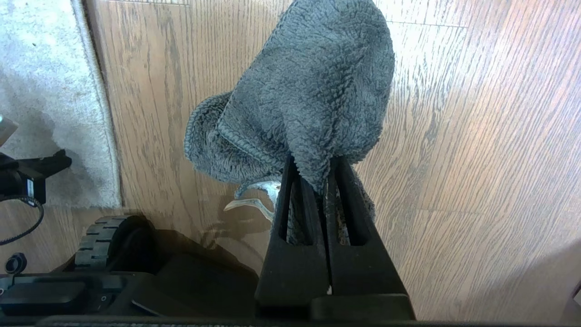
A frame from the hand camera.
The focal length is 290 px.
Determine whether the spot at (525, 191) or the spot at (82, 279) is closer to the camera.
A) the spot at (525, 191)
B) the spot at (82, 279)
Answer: B
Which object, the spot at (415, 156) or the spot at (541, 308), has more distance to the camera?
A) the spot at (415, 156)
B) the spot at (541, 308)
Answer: B
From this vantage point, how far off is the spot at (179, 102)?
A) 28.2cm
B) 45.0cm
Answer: B
